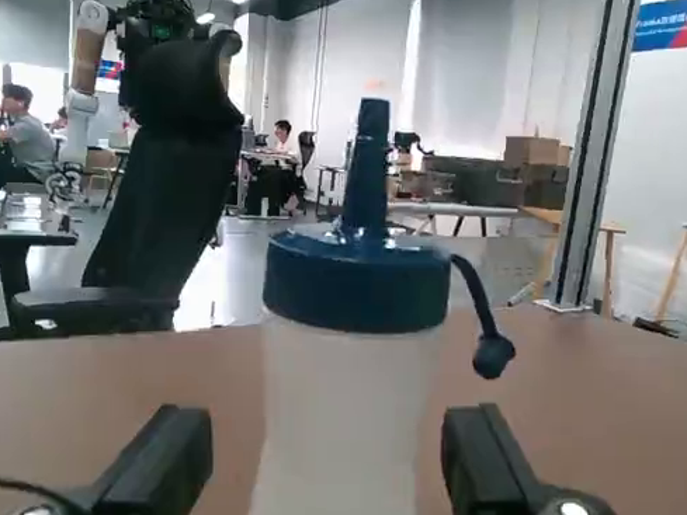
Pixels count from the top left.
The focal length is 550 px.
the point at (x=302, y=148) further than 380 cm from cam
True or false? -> True.
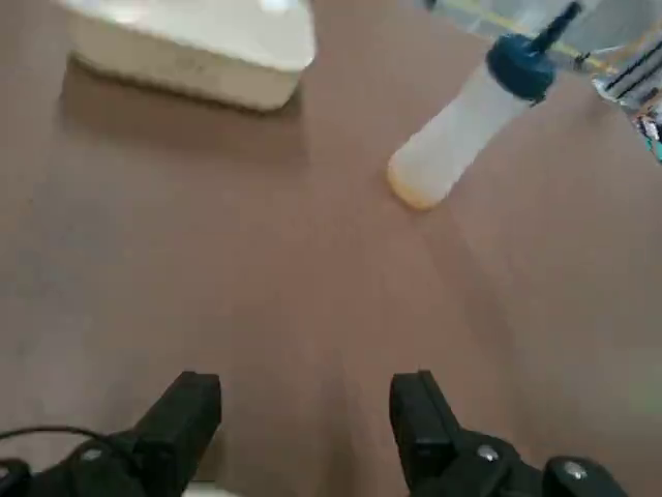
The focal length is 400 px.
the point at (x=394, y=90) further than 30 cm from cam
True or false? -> True.
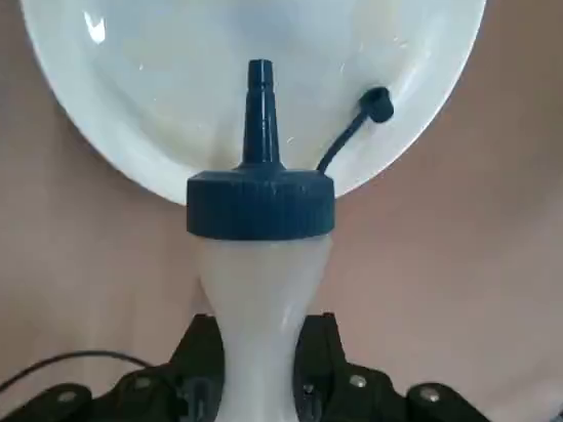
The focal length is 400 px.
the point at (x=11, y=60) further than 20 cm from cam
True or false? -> False.
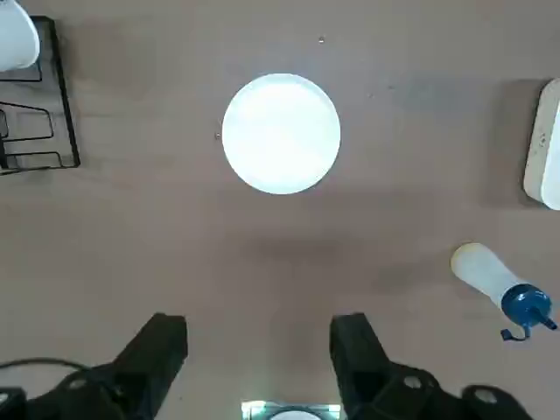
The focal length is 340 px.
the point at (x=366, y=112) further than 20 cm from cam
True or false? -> True.
